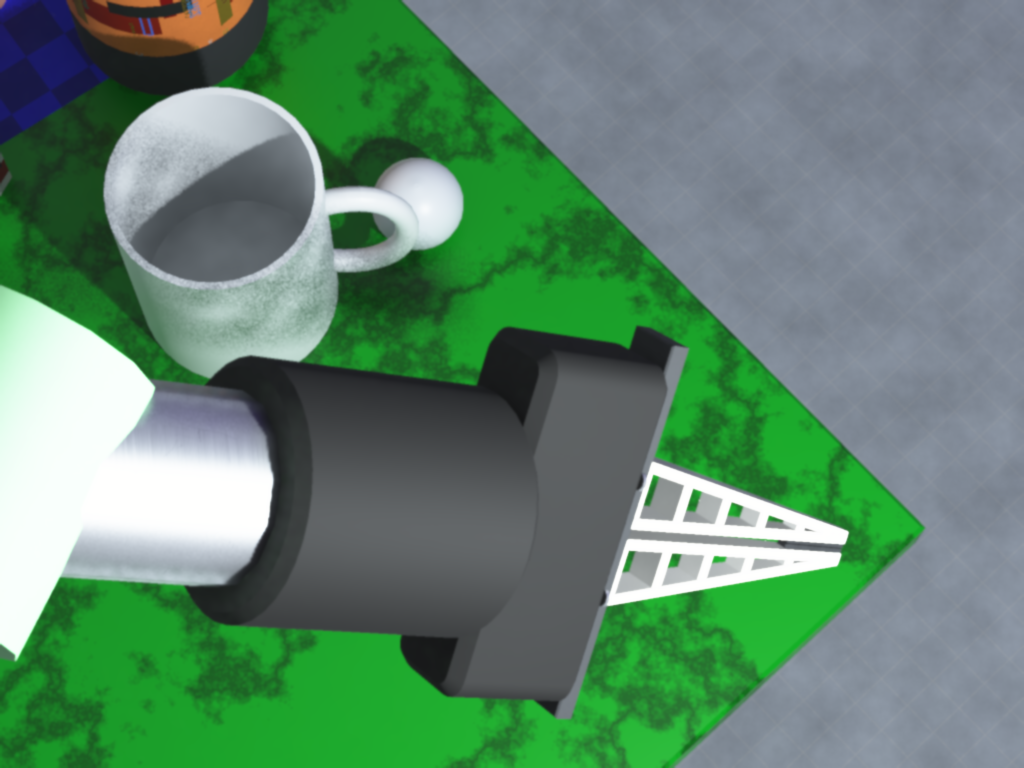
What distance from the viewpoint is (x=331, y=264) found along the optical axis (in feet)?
3.284

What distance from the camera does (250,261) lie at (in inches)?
41.11

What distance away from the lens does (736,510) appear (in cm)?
101.7

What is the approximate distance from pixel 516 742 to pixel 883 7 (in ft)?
3.989

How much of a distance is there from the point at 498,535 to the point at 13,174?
53.0 cm

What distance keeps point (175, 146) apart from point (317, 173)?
77 mm

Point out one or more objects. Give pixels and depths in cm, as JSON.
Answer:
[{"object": "ball", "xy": [425, 199], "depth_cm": 101.7}]

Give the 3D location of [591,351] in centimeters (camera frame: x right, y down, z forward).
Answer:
(2.1, -0.9, 62.7)

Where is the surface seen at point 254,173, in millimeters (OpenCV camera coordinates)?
(-110, -90, 1022)

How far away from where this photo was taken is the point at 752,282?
6.490 feet

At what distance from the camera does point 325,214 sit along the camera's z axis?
0.955 meters

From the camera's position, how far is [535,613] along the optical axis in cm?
63.3

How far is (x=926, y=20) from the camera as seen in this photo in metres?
2.056

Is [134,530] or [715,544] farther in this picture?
[715,544]

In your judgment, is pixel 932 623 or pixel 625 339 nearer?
pixel 625 339

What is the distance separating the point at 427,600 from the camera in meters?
0.592

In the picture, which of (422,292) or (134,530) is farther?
(422,292)

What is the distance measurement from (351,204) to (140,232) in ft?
0.355
